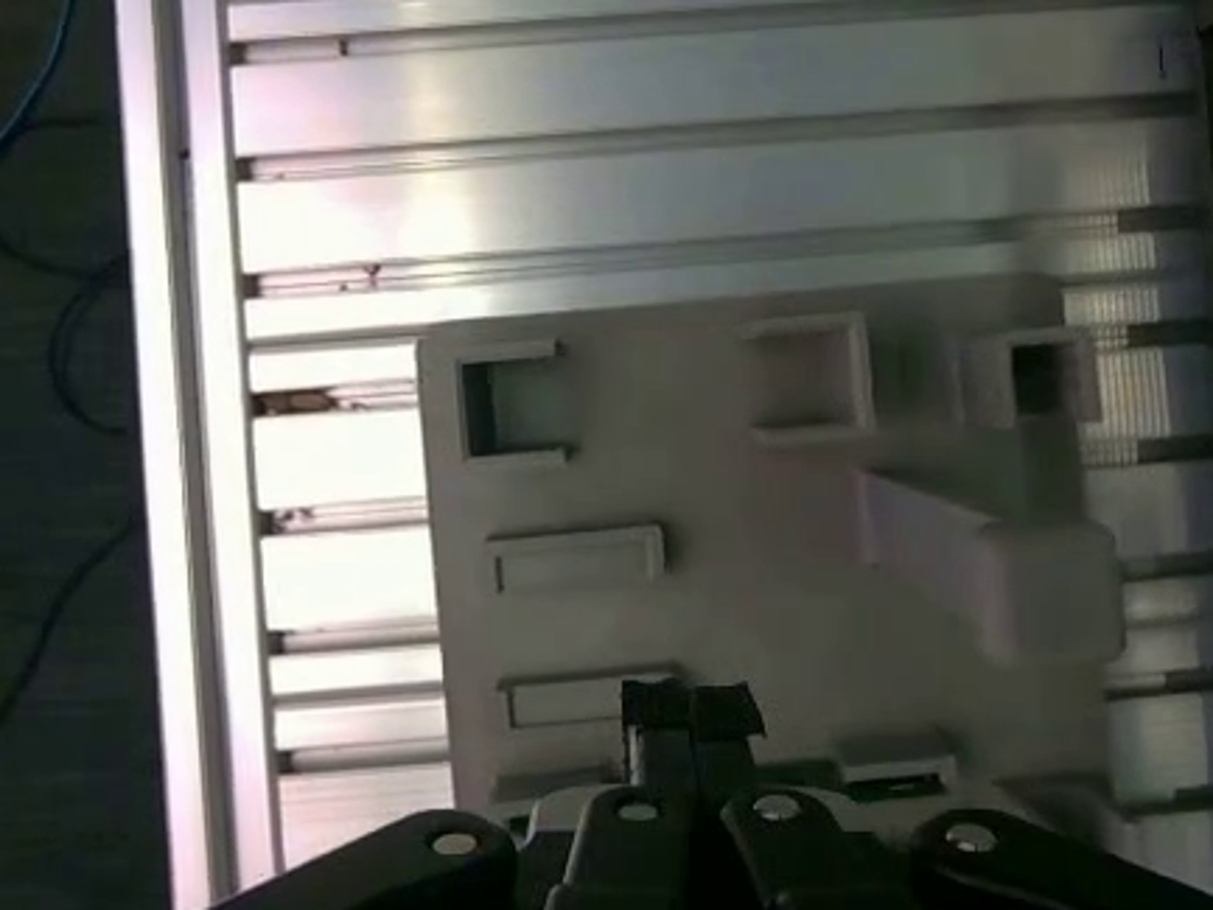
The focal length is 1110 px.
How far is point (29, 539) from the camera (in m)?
1.191
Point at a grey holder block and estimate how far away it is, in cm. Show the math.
Pixel: (1009, 376)
Opposite edges: (952, 383), (1098, 373)
Span in the image = sqrt((1098 - 952)^2 + (383 - 373)^2) = 146 px
Actual span ≈ 4.7 cm
Depth = focal length * actual span / span in the image = 1110 * 4.7 / 146 = 35.7 cm
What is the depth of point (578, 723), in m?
0.351
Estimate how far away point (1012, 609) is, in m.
0.229
